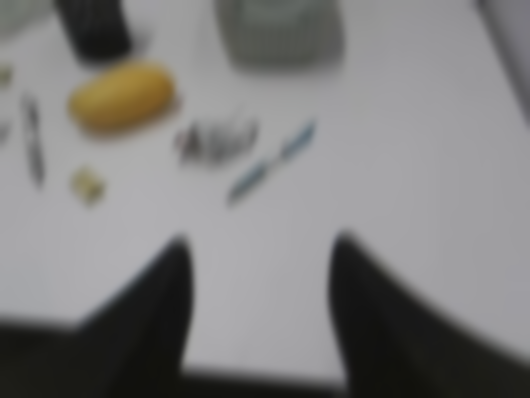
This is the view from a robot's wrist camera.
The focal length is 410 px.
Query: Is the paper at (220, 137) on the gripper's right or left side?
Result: left
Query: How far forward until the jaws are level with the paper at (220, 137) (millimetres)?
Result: 303 mm
